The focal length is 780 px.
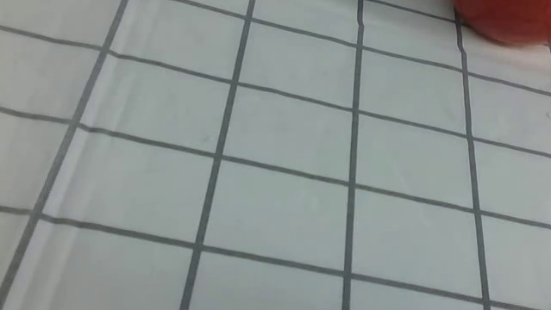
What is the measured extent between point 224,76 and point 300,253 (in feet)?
0.281

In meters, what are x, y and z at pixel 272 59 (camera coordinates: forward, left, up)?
(0.311, 0.001, 0.038)

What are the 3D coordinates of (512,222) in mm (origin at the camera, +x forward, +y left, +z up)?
(275, -86, -24)

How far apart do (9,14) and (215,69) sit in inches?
2.98

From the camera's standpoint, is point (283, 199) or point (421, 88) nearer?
point (283, 199)

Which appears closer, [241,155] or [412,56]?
[241,155]

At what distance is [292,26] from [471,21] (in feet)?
0.274

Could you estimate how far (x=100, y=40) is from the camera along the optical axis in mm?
297

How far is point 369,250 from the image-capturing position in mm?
250

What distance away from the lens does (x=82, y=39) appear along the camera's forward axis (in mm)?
295

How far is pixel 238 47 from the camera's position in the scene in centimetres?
31.2

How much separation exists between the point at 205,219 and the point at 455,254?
0.275 ft

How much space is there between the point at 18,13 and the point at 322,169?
0.413 ft

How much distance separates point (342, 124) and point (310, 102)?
1.5 centimetres

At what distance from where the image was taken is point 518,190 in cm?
28.8

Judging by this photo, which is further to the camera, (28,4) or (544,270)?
(28,4)

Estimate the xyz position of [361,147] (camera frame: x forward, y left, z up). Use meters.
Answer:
(0.286, -0.032, 0.003)

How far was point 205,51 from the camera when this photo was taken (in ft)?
1.005

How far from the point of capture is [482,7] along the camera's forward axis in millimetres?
335

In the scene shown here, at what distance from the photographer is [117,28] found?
304 mm

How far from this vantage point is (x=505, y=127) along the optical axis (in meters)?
0.315
